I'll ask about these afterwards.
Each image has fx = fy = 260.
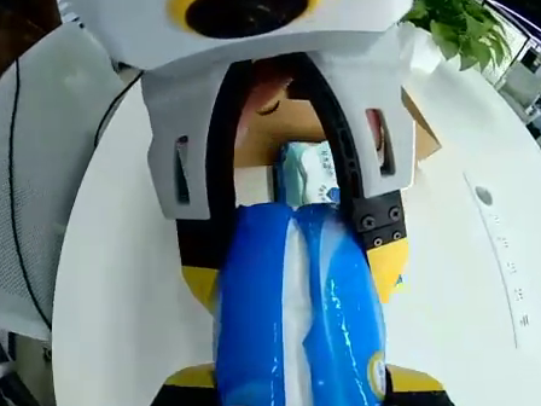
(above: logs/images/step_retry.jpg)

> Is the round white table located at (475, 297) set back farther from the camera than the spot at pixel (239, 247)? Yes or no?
Yes.
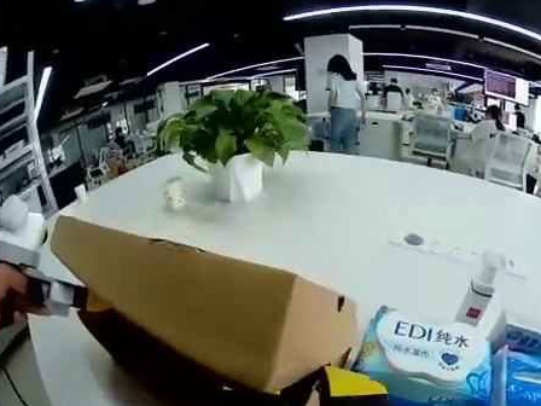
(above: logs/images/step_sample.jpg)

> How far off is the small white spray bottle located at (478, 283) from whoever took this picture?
7 in.
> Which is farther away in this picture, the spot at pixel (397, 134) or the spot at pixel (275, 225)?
The spot at pixel (397, 134).
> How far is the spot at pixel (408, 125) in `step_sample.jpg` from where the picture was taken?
108 in.
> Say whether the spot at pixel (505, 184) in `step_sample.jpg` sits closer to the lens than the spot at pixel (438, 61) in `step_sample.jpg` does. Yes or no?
Yes.
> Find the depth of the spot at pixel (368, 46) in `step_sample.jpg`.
205 in.
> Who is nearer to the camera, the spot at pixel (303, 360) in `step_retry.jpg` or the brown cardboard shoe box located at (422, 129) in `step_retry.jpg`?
The spot at pixel (303, 360) in `step_retry.jpg`.
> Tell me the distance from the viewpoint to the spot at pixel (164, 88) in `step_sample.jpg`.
217 in.
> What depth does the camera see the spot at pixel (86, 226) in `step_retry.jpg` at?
9 in.
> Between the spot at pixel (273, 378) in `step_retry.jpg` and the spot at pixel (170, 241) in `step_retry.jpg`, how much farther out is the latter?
7 in.
